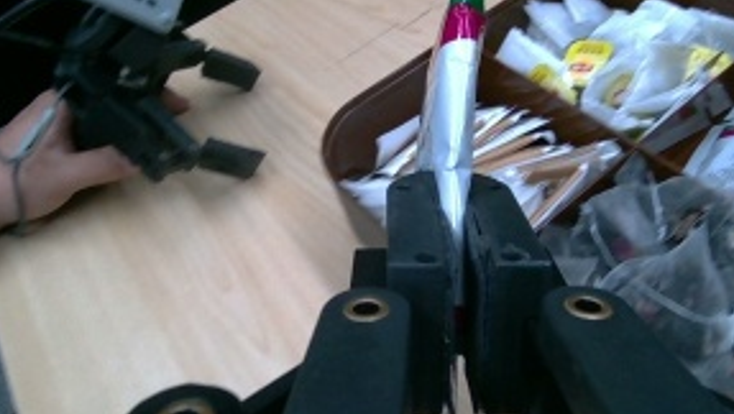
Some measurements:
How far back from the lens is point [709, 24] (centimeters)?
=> Around 31.4 cm.
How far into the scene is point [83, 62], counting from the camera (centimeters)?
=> The depth is 32.4 cm.
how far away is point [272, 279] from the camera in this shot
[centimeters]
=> Its depth is about 33.2 cm.
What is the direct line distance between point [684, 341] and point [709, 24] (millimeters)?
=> Somewhere around 210 mm.
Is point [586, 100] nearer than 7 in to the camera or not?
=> no
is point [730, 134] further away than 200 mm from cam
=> yes
